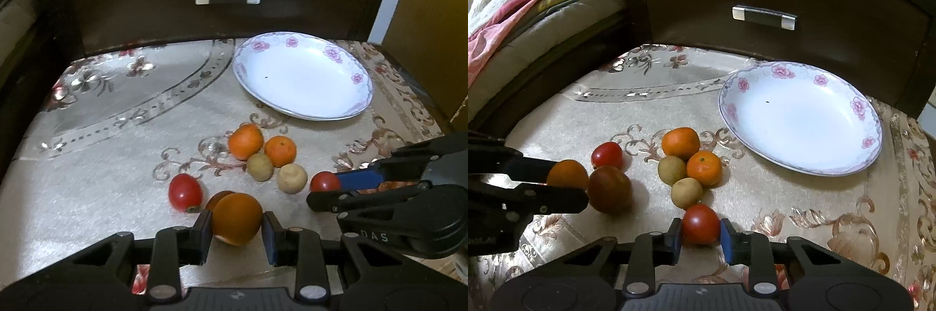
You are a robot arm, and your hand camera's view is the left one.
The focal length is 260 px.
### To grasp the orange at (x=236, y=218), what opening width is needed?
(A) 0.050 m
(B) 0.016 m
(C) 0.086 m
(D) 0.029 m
(D) 0.029 m

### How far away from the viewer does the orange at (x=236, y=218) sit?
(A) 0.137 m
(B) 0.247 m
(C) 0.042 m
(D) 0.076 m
(A) 0.137 m

